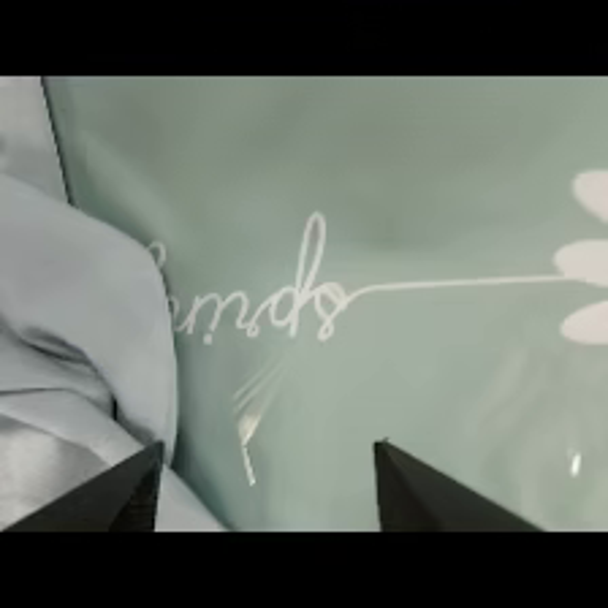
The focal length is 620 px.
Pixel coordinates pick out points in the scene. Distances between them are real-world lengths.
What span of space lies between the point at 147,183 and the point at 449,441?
0.495 ft

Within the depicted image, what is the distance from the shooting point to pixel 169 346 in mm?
261

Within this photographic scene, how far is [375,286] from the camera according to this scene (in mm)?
220

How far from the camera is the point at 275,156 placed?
0.217 metres

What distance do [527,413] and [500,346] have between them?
0.088 feet

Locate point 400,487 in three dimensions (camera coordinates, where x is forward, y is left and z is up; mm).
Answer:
(169, -37, -41)

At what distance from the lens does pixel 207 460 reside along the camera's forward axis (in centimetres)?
28.2

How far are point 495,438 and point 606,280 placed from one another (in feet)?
0.219

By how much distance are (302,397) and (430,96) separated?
0.393 ft

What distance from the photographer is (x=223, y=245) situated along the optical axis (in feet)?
0.781

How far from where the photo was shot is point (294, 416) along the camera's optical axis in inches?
10.02

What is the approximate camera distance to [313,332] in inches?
9.33

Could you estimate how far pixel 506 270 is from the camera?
7.90 inches

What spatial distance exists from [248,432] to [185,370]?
0.125 feet

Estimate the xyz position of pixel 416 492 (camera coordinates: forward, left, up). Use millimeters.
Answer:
(157, -38, -39)

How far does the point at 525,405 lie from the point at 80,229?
0.184 meters

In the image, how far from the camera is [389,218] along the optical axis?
209 millimetres

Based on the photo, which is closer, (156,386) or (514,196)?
(514,196)

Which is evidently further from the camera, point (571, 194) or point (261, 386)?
point (261, 386)

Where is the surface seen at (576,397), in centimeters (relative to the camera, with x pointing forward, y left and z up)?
(20.8, -10.4, -2.0)
